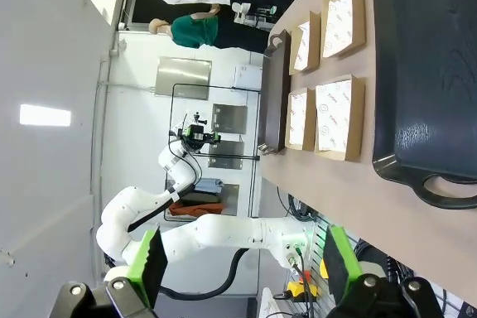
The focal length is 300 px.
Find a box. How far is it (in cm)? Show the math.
Location: (339, 98)
Endpoints: (338, 160), (340, 76)
Size in the image = √((340 − 338)² + (160 − 76)²) = 84 px
Actual size ≈ 14.7 cm
Distance = focal length × actual size / size in the image = 300 × 14.7 / 84 = 52.5 cm
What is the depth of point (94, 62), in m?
3.478
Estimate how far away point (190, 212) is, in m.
3.964
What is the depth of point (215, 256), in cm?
426.9
